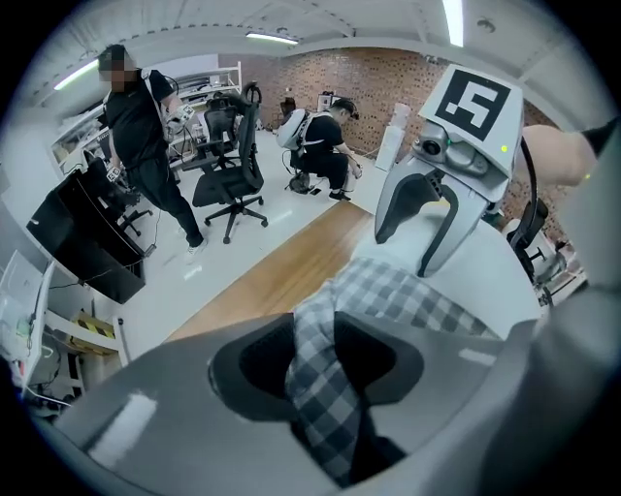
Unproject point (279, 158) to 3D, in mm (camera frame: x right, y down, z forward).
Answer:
(-585, -1396, 2235)

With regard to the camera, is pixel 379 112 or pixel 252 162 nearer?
pixel 252 162

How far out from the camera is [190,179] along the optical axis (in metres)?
1.735

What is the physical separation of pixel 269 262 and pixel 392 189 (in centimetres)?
25.5

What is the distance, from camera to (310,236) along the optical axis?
34.6cm

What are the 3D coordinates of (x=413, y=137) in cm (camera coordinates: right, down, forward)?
(179.8, -192.4, 206.1)

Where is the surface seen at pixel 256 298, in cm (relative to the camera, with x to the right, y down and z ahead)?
(-10.6, 10.4, 25.0)

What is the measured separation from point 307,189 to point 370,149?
83.39 inches

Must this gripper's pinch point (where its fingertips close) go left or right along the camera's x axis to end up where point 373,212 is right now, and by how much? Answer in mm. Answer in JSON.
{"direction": "right", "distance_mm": 622}

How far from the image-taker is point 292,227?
4.186 feet

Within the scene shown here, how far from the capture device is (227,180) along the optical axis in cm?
89.0

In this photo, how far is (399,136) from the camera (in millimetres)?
1974

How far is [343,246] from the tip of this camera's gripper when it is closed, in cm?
23.4

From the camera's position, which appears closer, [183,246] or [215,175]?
[215,175]

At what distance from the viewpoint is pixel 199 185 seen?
0.936 metres

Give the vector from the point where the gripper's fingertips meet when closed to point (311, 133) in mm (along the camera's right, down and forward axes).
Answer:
(-35, -967, 964)

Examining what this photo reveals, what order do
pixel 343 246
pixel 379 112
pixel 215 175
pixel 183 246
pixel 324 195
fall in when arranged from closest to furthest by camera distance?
pixel 343 246
pixel 215 175
pixel 183 246
pixel 324 195
pixel 379 112

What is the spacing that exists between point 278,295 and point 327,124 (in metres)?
1.300

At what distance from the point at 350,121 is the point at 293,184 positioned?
2.378 meters

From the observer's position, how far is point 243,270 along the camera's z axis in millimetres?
974

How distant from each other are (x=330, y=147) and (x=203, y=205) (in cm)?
112.7

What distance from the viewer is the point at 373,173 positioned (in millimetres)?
2221

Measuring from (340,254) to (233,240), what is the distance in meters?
1.082

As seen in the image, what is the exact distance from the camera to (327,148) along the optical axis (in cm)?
118.5

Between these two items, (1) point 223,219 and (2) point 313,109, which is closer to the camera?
(1) point 223,219

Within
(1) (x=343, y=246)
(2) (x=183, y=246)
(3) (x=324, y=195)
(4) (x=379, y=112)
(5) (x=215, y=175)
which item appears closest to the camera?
(1) (x=343, y=246)

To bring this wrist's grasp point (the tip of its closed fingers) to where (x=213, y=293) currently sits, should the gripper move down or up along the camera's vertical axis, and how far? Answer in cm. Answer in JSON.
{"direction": "down", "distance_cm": 28.6}
